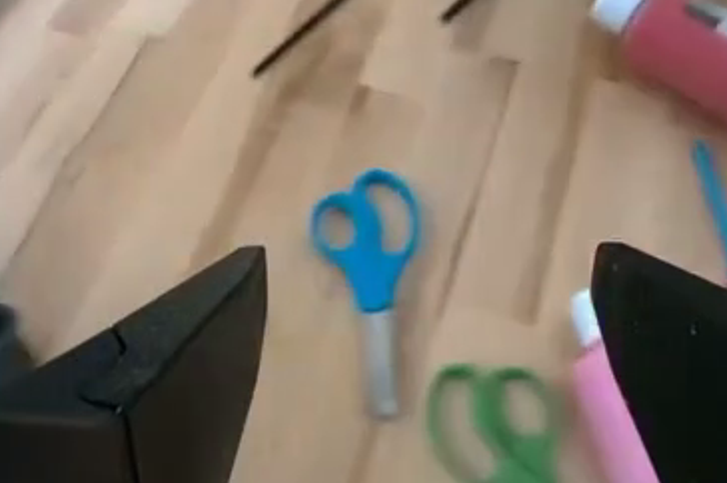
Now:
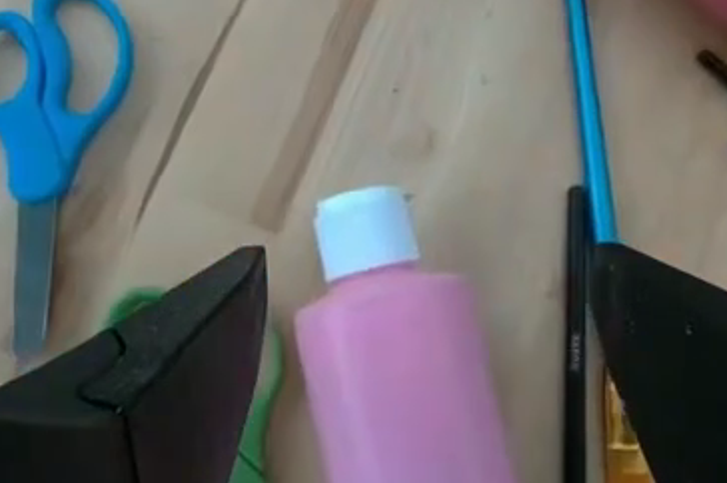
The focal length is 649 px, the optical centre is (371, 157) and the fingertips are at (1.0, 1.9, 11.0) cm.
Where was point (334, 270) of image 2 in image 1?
[587, 338]
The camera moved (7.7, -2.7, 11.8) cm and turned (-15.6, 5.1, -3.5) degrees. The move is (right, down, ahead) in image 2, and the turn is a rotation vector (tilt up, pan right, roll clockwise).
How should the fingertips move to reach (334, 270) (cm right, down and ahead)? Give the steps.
In image 1: (587, 338)
Lens distortion: small
Corrected for the turn = (587, 338) rotated by (15.6, -5.1, 3.5) degrees = (512, 165)
Parallax in x = 512 - 334 = 178 px
Pixels from centre = 512 - 371 = 141 px
Depth = (focal length * move right - pixels from centre * move ahead) / parallax = (649 * 7.7 - 141 * 11.8) / 178 = (4997.3 - 1663.8) / 178 = 3333.5 / 178 = 18.7 cm
Right of the camera = (x - centre x) * depth / focal length = (334 - 371) * 18.7 / 649 = -1.1 cm
Down from the camera = (y - centre y) * depth / focal length = (270 - 157) * 18.7 / 649 = 3.3 cm
From the fingertips = (right, down, depth) - fingertips = (-1.1, 3.3, 18.7) - (1.0, 1.9, 11.0) = (-2.1, 1.4, 7.7) cm
If I closed now, would that point be between the fingertips? no
